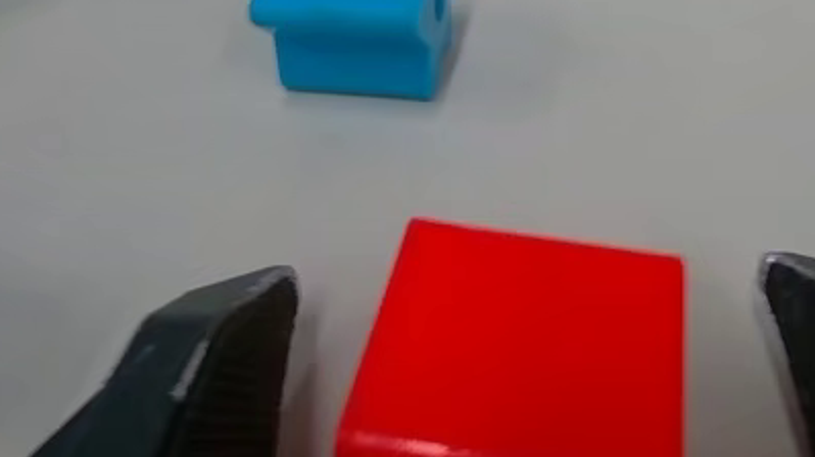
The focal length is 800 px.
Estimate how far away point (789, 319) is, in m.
0.098
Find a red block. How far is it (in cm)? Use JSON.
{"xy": [507, 451], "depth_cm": 6.9}
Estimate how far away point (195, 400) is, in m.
0.070
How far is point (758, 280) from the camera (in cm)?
11.1
